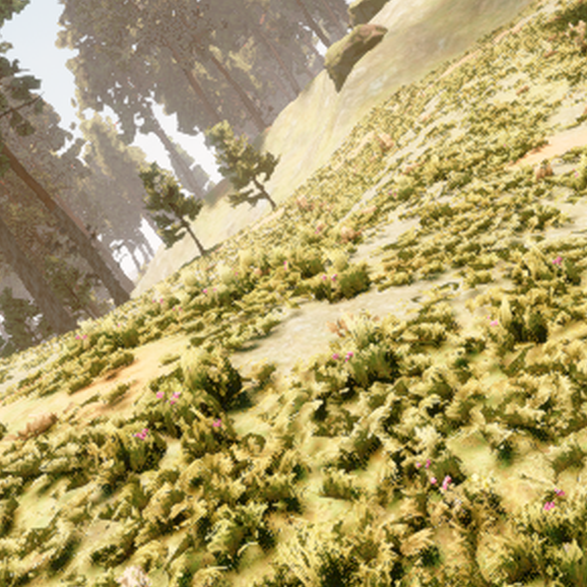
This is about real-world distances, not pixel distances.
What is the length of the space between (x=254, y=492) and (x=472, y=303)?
9.58ft

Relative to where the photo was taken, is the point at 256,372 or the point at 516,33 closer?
the point at 256,372

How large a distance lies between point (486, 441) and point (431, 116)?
16033 millimetres

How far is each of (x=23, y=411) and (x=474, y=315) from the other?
15.9ft

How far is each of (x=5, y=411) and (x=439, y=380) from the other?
5209 mm

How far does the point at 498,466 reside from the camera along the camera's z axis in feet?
15.2

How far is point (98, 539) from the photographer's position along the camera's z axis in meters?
5.00

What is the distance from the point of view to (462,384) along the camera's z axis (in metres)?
5.33

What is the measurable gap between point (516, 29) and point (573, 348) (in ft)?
76.1

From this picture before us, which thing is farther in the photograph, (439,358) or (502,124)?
(502,124)

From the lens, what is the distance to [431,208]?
34.3 feet

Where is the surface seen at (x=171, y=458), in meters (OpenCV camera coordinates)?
(-0.96, 1.23, 5.53)

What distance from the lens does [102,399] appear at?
656cm

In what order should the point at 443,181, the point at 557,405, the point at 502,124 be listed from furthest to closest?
1. the point at 502,124
2. the point at 443,181
3. the point at 557,405

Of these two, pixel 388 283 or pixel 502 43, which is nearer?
pixel 388 283

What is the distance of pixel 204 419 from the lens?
18.0 ft

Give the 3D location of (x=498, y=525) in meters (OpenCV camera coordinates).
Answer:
(1.23, 1.32, 4.26)

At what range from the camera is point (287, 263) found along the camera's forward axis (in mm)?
8998

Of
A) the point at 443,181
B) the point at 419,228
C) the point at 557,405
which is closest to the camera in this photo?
the point at 557,405

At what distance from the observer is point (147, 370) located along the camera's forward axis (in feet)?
23.4

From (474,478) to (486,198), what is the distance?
22.9ft

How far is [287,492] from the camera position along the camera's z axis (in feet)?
15.3

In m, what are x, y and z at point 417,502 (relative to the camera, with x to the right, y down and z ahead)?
(0.78, 1.24, 4.41)
